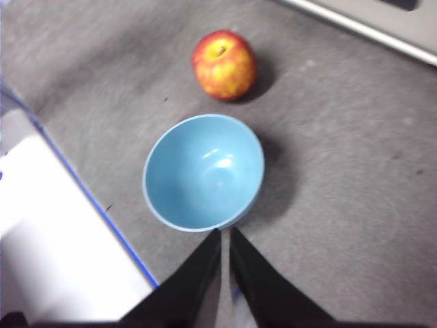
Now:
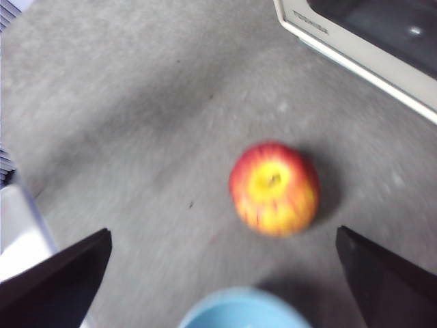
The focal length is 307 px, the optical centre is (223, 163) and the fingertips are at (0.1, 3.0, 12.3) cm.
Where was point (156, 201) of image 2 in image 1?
[137, 101]
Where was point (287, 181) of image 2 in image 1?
[229, 47]
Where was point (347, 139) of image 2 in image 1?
[278, 43]
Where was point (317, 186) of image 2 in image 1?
[252, 54]
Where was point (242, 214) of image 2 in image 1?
[201, 76]
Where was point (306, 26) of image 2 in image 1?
out of view
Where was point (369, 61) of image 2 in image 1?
out of view
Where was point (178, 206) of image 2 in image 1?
[155, 101]
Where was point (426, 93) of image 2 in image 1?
out of view
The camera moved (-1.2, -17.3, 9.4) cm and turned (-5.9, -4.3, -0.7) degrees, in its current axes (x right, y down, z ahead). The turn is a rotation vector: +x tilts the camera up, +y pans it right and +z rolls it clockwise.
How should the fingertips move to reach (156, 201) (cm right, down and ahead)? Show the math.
Same point in image 1: (137, 101)
Lens distortion: small
Corrected for the turn = (137, 101) rotated by (5.9, 4.3, 0.7) degrees = (160, 68)
Disparity in y = 68 - 201 = -133 px
Pixels from centre = 68 - 163 = -95 px
Depth = (focal length * move down - pixels from centre * move ahead) / disparity = (307 * (-17.3) - (-95) * 9.4) / (-133) = (-5311.1 - (-893)) / (-133) = -4418.1 / (-133) = 33.2 cm
Right of the camera = (x - centre x) * depth / focal length = (156 - 223) * 33.2 / 307 = -7.2 cm
Down from the camera = (y - centre y) * depth / focal length = (201 - 163) * 33.2 / 307 = 4.1 cm
Offset = (right, down, depth) - fingertips = (-7.2, 4.1, 33.2) - (0.1, 3.0, 12.3) = (-7.3, 1.1, 20.9) cm
If I closed now, would that point be between the fingertips? no
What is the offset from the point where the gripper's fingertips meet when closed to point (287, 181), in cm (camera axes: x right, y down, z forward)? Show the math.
Same point in image 1: (229, 47)
Lens distortion: small
Corrected for the turn = (229, 47) rotated by (5.9, 4.3, 0.7) degrees = (255, 9)
Disparity in y = 9 - 181 = -172 px
Pixels from centre = 9 - 163 = -154 px
Depth = (focal length * move down - pixels from centre * move ahead) / disparity = (307 * (-17.3) - (-154) * 9.4) / (-172) = (-5311.1 - (-1447.6)) / (-172) = -3863.5 / (-172) = 22.5 cm
Right of the camera = (x - centre x) * depth / focal length = (287 - 223) * 22.5 / 307 = 4.7 cm
Down from the camera = (y - centre y) * depth / focal length = (181 - 163) * 22.5 / 307 = 1.3 cm
Offset = (right, down, depth) - fingertips = (4.7, 1.3, 22.5) - (0.1, 3.0, 12.3) = (4.6, -1.7, 10.2) cm
If I closed now, would that point be between the fingertips? no
